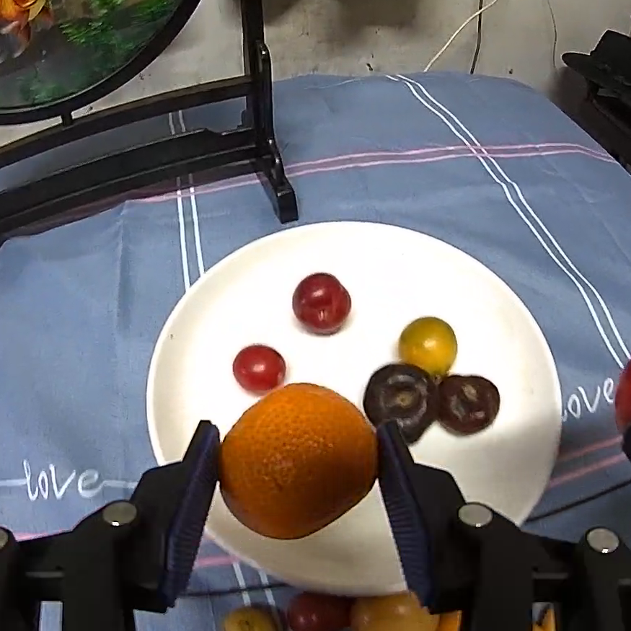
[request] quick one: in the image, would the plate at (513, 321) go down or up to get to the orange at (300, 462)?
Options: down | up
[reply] down
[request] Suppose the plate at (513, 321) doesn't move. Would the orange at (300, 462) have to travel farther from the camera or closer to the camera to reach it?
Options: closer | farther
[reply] farther
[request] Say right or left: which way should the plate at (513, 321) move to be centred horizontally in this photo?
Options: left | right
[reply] left
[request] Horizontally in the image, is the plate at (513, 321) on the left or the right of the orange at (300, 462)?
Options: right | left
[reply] right
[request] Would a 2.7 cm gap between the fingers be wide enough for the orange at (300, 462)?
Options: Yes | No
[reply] No
